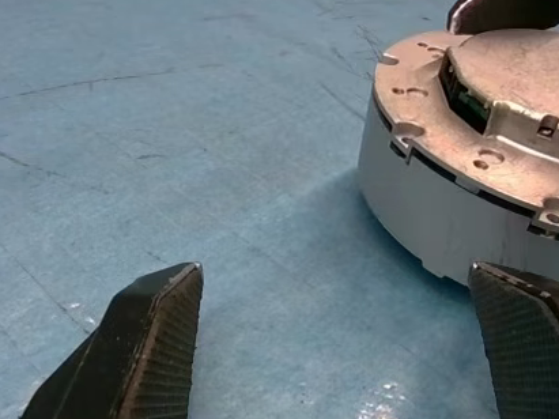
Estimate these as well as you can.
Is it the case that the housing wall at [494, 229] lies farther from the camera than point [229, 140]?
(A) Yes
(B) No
B

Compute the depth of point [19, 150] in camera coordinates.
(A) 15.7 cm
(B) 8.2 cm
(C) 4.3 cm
A

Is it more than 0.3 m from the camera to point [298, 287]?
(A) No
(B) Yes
A

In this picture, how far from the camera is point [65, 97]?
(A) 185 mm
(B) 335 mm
A

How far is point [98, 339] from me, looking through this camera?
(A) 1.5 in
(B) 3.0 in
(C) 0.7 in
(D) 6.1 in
B

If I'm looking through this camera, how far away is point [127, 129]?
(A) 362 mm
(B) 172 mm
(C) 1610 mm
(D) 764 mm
B

